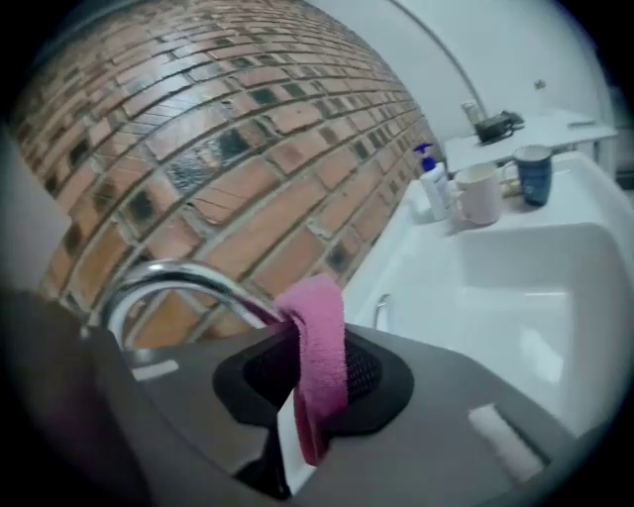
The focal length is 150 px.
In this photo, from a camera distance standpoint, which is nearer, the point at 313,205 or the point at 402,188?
the point at 313,205

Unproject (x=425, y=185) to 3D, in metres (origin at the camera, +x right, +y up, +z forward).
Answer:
(0.220, 0.134, 0.255)

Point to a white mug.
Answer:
[478,193]

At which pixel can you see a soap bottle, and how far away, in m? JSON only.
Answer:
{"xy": [432, 182], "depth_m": 0.243}

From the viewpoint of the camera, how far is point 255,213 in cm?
18.1

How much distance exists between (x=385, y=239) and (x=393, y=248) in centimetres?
2.5

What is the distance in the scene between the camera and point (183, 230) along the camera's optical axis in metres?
0.14

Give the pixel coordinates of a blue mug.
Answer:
(531, 169)

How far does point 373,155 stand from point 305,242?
28.3 cm

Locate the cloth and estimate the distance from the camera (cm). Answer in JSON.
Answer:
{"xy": [320, 347], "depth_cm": 8.6}

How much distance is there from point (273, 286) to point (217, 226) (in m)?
0.10

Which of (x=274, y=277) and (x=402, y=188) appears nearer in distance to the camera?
(x=274, y=277)

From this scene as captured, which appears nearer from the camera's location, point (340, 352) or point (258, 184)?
point (340, 352)

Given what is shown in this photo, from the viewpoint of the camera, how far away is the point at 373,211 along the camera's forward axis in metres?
0.30

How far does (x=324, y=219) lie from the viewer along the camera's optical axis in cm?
23.6

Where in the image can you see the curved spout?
(178,281)

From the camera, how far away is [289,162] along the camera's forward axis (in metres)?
0.21

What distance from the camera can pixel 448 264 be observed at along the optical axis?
8.24 inches

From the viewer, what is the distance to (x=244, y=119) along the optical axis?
0.17 m

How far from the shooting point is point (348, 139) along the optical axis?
27.3cm

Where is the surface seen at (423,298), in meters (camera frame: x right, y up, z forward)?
(0.162, -0.074, 0.198)

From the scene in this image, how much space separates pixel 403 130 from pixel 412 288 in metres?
0.59
